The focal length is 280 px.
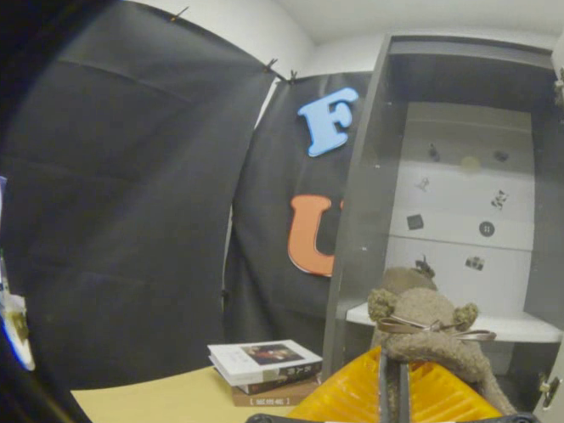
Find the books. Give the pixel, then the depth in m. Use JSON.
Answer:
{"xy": [265, 366], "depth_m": 0.536}

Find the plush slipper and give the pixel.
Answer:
[424, 326]

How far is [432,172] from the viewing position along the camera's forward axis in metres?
0.602

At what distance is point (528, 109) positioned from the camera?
18.50 inches

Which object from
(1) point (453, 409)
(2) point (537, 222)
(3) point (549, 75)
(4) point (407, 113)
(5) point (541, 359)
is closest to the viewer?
(1) point (453, 409)

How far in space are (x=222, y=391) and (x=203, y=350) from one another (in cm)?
45.5

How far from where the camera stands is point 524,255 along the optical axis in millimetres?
429

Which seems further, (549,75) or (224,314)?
(224,314)

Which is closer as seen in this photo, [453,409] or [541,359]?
[453,409]

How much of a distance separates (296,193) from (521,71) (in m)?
0.835

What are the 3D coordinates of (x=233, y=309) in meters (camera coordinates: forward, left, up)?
(1.054, 0.221, -0.429)

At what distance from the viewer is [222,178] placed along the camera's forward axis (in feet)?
3.670

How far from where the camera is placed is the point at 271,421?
0.215 ft

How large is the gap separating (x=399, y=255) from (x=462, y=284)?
0.551 feet

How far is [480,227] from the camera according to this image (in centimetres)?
50.6

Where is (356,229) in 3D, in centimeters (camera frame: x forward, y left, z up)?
(42.0, -11.5, -3.2)

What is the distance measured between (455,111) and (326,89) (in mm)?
677

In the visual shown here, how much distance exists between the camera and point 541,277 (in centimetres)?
34.2

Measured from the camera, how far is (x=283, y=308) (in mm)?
915
